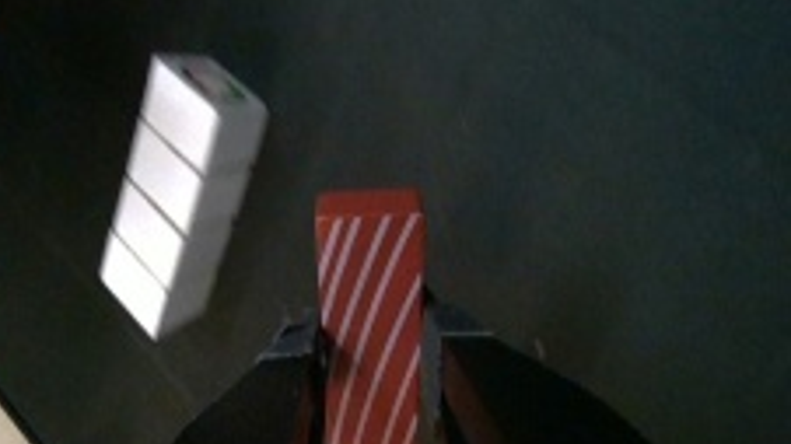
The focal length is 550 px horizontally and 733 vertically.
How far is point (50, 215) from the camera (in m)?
0.348
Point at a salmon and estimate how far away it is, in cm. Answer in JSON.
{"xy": [369, 344], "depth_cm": 12.6}
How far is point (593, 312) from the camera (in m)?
0.201
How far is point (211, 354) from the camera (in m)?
0.297
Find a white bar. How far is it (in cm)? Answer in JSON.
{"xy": [183, 187], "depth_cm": 24.7}
